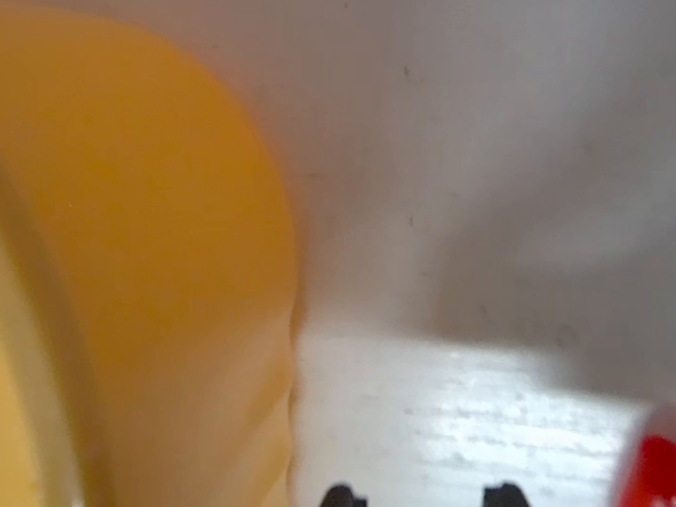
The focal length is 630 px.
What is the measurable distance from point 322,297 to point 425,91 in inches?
1.75

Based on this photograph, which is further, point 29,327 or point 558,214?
point 558,214

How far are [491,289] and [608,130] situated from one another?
0.110ft

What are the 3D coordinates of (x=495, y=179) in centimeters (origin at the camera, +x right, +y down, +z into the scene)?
(2.8, -1.2, 10.6)

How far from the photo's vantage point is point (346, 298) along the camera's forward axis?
4.98 inches

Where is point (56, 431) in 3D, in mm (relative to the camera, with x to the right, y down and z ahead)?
(-26, 15, 67)

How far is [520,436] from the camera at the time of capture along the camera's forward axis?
0.393 feet

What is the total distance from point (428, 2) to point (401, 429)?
7.7cm

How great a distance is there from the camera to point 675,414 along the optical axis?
0.11 meters

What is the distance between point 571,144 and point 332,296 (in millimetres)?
54

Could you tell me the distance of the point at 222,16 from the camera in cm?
11.9

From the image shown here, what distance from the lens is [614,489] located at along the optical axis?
115 millimetres

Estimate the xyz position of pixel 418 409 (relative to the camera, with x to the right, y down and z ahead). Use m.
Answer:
(0.017, 0.028, 0.127)

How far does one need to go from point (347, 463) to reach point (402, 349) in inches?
1.13

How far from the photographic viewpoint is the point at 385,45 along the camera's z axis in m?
0.11

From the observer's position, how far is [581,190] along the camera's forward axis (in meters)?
0.10

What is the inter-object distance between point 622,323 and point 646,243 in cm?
1.4

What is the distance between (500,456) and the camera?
12.3 cm

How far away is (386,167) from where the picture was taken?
0.375 ft
